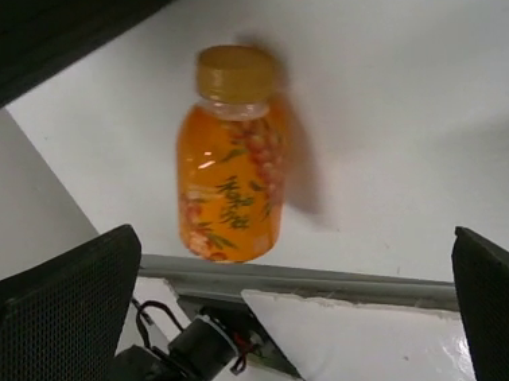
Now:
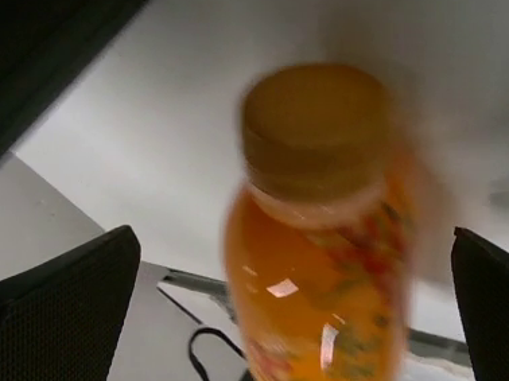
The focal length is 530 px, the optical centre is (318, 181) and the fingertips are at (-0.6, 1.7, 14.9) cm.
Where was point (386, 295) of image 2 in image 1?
[257, 169]
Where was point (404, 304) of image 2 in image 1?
[272, 199]
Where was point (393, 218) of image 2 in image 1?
[267, 127]
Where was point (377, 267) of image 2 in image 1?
[254, 149]
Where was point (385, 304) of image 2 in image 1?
[257, 176]
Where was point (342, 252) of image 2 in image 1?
[236, 134]
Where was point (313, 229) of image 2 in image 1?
[224, 120]
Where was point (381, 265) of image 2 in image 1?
[256, 149]
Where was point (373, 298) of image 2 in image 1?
[250, 169]
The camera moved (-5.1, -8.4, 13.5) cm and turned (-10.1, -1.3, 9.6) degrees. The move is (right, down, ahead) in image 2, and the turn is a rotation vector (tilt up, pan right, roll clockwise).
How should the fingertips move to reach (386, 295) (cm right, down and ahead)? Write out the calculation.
Same point in image 1: (257, 169)
Lens distortion: small
Corrected for the turn = (257, 169) rotated by (10.1, 1.3, -9.6) degrees = (259, 84)
Disparity in y = 84 - 295 = -211 px
Pixels from centre = 84 - 181 = -97 px
Depth = (focal length * move down - pixels from centre * move ahead) / disparity = (530 * (-8.4) - (-97) * 13.5) / (-211) = (-4452 - (-1309.5)) / (-211) = -3142.5 / (-211) = 14.9 cm
Right of the camera = (x - centre x) * depth / focal length = (386 - 318) * 14.9 / 530 = 1.9 cm
Down from the camera = (y - centre y) * depth / focal length = (295 - 181) * 14.9 / 530 = 3.2 cm
Offset = (right, down, depth) - fingertips = (1.9, 3.2, 14.9) - (-0.6, 1.7, 14.9) = (2.5, 1.5, 0.0) cm
Between the fingers? maybe
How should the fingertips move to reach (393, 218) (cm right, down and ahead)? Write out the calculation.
Same point in image 1: (267, 127)
Lens distortion: small
Corrected for the turn = (267, 127) rotated by (10.1, 1.3, -9.6) degrees = (261, 39)
Disparity in y = 39 - 218 = -179 px
Pixels from centre = 39 - 181 = -142 px
Depth = (focal length * move down - pixels from centre * move ahead) / disparity = (530 * (-8.4) - (-142) * 13.5) / (-179) = (-4452 - (-1917)) / (-179) = -2535 / (-179) = 14.2 cm
Right of the camera = (x - centre x) * depth / focal length = (393 - 318) * 14.2 / 530 = 2.0 cm
Down from the camera = (y - centre y) * depth / focal length = (218 - 181) * 14.2 / 530 = 1.0 cm
Offset = (right, down, depth) - fingertips = (2.0, 1.0, 14.2) - (-0.6, 1.7, 14.9) = (2.6, -0.7, -0.7) cm
Between the fingers? maybe
